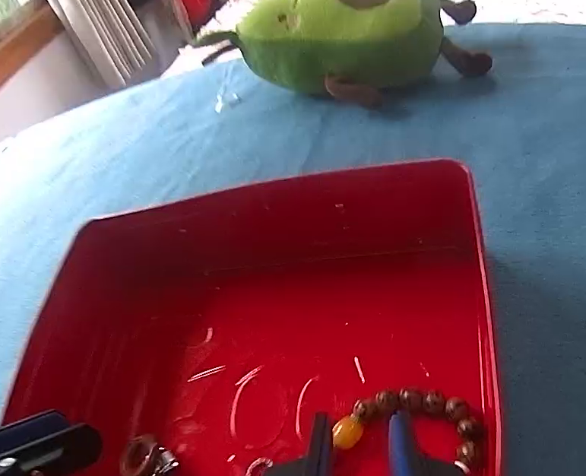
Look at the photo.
[request] Along the viewing direction, how far away is the point at (500, 129) in mm? Reply in plain English.
[reply] Its depth is about 320 mm.
[request] Estimate the distance between the camera and the orange bead at (348, 433). (in mm) Reply in plain English.
[reply] 203 mm or so.
[request] What is the distance between the camera and the point at (438, 224) in mm? Reply in plain English.
[reply] Depth: 243 mm.
[request] Has the point at (228, 400) got more than 570 mm of space between it and the camera?
[reply] No.
[request] Please determine how far apart the point at (91, 90) and the orange bead at (348, 433) are. (in mm) Reply in plain English.
[reply] I get 2016 mm.
[request] Tell me the distance between the point at (547, 155) and the point at (287, 323). (in mm) Reply in plain English.
[reply] I'd say 211 mm.
[request] Taking depth into account, what's the distance between the point at (500, 129) and the point at (438, 224) in mm? Reply in plain English.
[reply] Approximately 132 mm.
[request] From the camera's point of view, is the point at (547, 155) or the point at (91, 90) farther away? Reply in plain English.
[reply] It would be the point at (91, 90).
